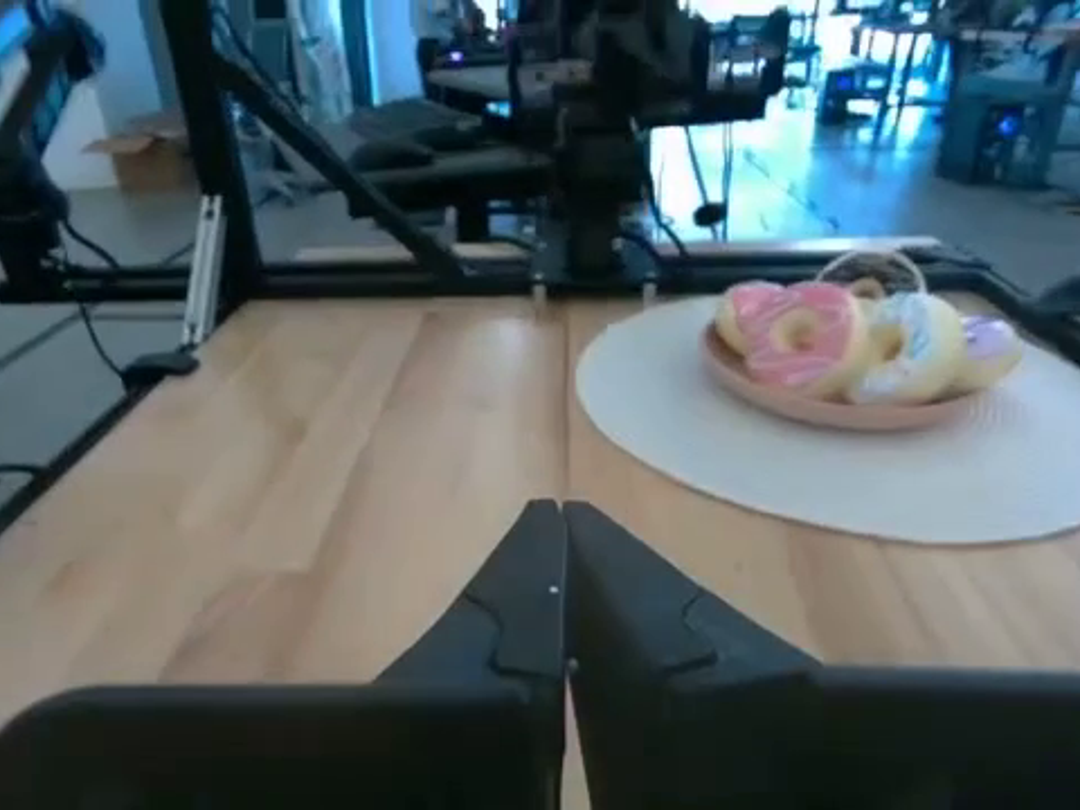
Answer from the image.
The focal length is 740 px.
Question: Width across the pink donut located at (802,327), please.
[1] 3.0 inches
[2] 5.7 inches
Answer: [1] 3.0 inches

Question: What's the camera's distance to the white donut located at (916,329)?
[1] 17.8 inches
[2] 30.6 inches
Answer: [1] 17.8 inches

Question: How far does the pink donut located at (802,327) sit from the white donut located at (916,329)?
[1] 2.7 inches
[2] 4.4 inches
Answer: [1] 2.7 inches

